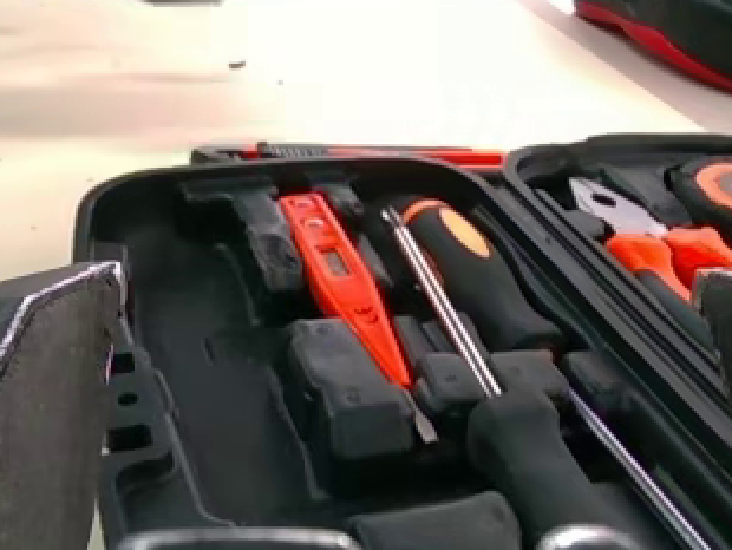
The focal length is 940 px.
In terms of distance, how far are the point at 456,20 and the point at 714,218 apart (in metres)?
0.346

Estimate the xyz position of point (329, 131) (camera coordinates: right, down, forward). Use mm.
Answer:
(-16, -68, 435)

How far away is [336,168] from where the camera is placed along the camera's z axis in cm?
33.7

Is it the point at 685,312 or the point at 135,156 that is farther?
the point at 135,156

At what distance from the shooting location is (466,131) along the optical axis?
0.454m

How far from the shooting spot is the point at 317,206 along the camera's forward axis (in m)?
0.313

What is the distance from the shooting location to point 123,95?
445mm

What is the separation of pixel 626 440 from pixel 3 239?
0.218 metres

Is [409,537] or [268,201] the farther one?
[268,201]

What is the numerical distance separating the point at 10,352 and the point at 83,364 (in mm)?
20

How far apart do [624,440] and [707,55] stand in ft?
1.220

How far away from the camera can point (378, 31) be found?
59.6cm

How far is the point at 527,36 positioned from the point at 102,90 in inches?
11.65

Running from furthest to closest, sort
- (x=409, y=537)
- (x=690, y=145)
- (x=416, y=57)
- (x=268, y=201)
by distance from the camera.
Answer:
(x=416, y=57), (x=690, y=145), (x=268, y=201), (x=409, y=537)

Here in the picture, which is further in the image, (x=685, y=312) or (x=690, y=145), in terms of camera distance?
(x=690, y=145)

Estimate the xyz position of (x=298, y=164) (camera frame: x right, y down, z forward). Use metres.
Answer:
(-0.023, -0.040, 0.331)

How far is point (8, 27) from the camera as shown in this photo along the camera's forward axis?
52.5 centimetres

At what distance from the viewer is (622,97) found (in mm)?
522

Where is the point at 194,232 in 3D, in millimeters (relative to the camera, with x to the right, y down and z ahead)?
(-57, -15, 315)

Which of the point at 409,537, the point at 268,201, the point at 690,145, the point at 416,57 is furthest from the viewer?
the point at 416,57

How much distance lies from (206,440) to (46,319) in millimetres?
156

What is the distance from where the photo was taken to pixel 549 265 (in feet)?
0.944

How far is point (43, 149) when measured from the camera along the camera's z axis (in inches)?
15.14
